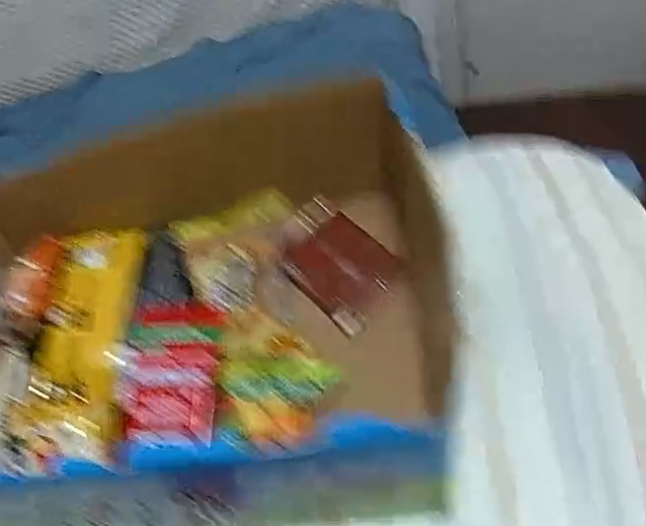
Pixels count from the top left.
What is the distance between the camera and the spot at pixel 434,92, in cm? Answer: 119.6
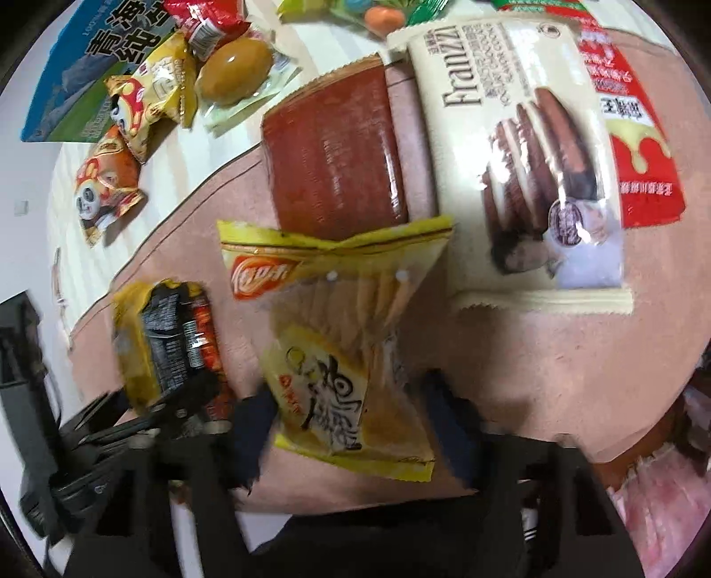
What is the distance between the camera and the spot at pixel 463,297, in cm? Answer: 9.3
